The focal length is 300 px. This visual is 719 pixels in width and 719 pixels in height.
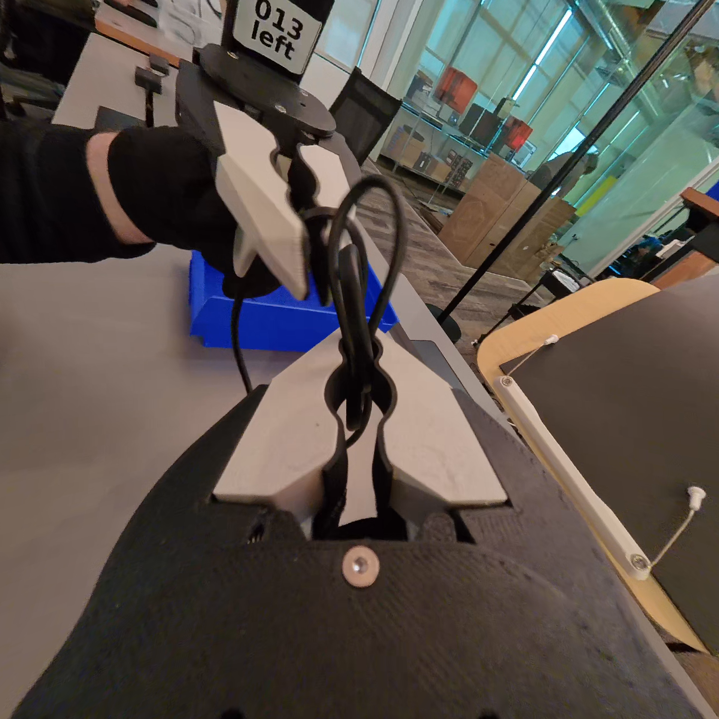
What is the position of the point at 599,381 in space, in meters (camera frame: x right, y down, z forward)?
(0.274, 0.025, 0.345)

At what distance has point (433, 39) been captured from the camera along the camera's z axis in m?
3.949

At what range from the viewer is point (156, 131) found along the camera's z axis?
19.3 centimetres

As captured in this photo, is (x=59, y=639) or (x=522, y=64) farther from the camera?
(x=522, y=64)

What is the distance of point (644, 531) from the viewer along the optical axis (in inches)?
10.80

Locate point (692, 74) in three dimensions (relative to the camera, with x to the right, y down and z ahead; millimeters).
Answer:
(3600, -3082, 3260)

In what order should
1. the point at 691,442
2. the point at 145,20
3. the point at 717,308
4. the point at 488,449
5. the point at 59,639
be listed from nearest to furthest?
the point at 488,449 < the point at 59,639 < the point at 691,442 < the point at 717,308 < the point at 145,20

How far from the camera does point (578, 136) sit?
457.8 centimetres

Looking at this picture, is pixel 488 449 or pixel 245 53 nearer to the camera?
pixel 488 449

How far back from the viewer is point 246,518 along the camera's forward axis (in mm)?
60

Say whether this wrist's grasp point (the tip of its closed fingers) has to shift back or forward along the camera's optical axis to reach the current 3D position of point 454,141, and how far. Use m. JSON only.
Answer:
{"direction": "forward", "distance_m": 4.497}

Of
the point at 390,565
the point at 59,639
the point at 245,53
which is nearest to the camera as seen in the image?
the point at 390,565

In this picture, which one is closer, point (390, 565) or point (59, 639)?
point (390, 565)

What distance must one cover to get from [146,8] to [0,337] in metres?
2.165

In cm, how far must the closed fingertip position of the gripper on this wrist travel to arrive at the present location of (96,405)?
32.9

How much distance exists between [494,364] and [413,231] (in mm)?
3345

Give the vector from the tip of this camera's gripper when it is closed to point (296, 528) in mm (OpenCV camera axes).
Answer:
(-13, 47, -95)

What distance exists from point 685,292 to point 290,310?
0.493 metres

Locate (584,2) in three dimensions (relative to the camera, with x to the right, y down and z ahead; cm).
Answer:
(284.3, -452.6, 382.0)

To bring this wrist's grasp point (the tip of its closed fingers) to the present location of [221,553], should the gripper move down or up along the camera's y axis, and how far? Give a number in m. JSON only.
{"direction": "down", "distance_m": 0.048}

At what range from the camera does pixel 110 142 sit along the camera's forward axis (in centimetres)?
19.7

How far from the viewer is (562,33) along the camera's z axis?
165.98 inches

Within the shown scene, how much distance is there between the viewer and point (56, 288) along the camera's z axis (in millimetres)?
381

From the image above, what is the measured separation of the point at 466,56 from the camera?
164.15 inches

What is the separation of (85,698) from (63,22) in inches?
92.76

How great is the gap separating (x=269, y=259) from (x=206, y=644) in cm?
11.1

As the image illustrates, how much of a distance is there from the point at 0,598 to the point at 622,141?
5749 mm
